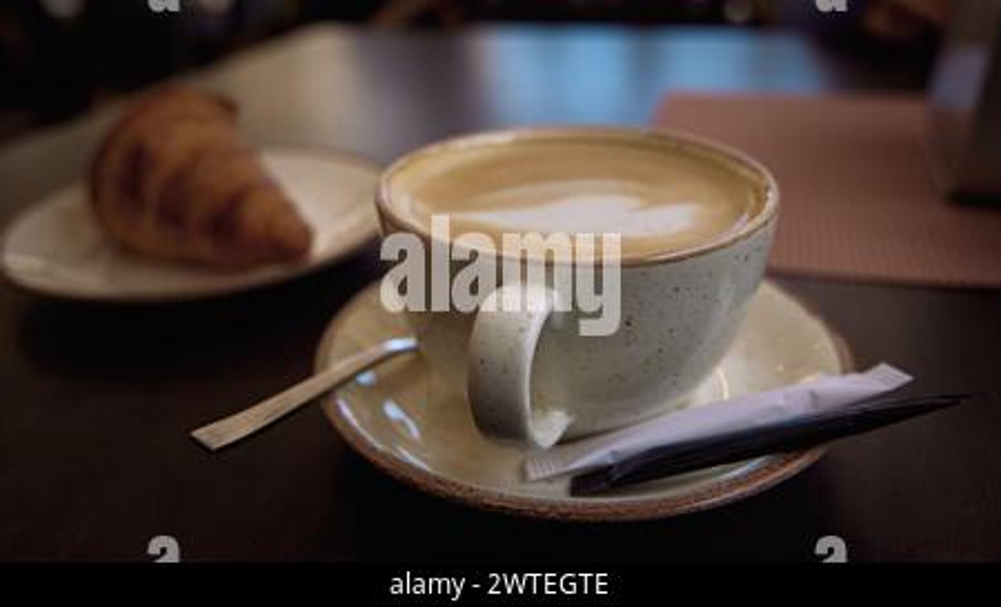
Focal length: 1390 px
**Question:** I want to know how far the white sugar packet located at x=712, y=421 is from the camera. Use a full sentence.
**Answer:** The white sugar packet located at x=712, y=421 is at a depth of 367 mm.

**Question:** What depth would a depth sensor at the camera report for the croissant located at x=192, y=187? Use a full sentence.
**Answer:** The distance between the lens and the croissant located at x=192, y=187 is 541 mm.

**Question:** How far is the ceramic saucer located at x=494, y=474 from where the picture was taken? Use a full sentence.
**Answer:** From where the picture was taken, the ceramic saucer located at x=494, y=474 is about 367 mm away.

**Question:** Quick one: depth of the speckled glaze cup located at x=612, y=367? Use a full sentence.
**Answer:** The speckled glaze cup located at x=612, y=367 is at a depth of 370 mm.

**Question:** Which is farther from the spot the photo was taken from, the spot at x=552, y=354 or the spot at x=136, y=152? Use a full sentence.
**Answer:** Of the spot at x=552, y=354 and the spot at x=136, y=152, the more remote from the camera is the spot at x=136, y=152.

